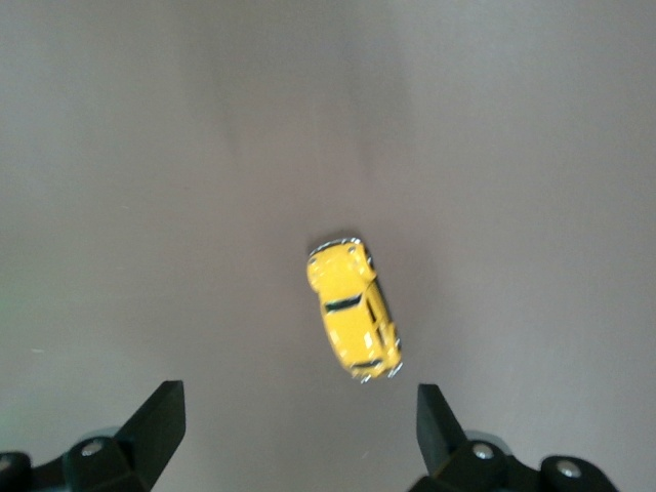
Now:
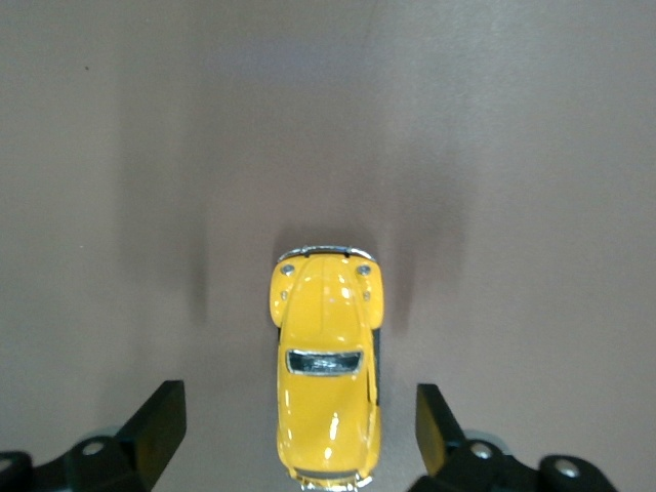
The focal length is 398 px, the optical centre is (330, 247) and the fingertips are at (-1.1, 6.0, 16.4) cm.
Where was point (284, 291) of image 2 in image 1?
[315, 273]
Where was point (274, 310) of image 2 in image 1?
[312, 284]
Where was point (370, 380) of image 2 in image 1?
[373, 307]
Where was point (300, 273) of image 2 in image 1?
[320, 260]
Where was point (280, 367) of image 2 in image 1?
[322, 313]
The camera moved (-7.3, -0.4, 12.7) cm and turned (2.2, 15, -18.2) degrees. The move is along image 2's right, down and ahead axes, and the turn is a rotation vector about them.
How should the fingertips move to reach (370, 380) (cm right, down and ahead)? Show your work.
Match in image 1: (373, 307)
Lens distortion: small
With the camera's turn undone = (373, 307) rotated by (-2.2, -15, 18.2) degrees = (246, 317)
Disparity in x = 246 - 370 = -124 px
Pixels from centre = 246 - 330 = -84 px
Depth = (focal length * move right - pixels from centre * move ahead) / disparity = (398 * (-7.3) - (-84) * 12.7) / (-124) = (-2905.4 - (-1066.8)) / (-124) = -1838.6 / (-124) = 14.8 cm
Right of the camera = (x - centre x) * depth / focal length = (370 - 330) * 14.8 / 398 = 1.5 cm
Down from the camera = (y - centre y) * depth / focal length = (380 - 247) * 14.8 / 398 = 4.9 cm
From the fingertips = (right, down, depth) - fingertips = (1.5, 4.9, 14.8) - (-1.1, 6.0, 16.4) = (2.6, -1.1, -1.6) cm
Between the fingers? maybe
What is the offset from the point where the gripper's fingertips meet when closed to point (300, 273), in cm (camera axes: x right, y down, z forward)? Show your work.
Match in image 1: (320, 260)
Lens distortion: small
With the camera's turn undone = (320, 260) rotated by (-2.2, -15, 18.2) degrees = (208, 255)
Disparity in x = 208 - 300 = -92 px
Pixels from centre = 208 - 330 = -122 px
Depth = (focal length * move right - pixels from centre * move ahead) / disparity = (398 * (-7.3) - (-122) * 12.7) / (-92) = (-2905.4 - (-1549.4)) / (-92) = -1356 / (-92) = 14.7 cm
Right of the camera = (x - centre x) * depth / focal length = (300 - 330) * 14.7 / 398 = -1.1 cm
Down from the camera = (y - centre y) * depth / focal length = (273 - 247) * 14.7 / 398 = 1.0 cm
From the fingertips = (right, down, depth) - fingertips = (-1.1, 1.0, 14.7) - (-1.1, 6.0, 16.4) = (0.0, -5.0, -1.7) cm
Between the fingers? no
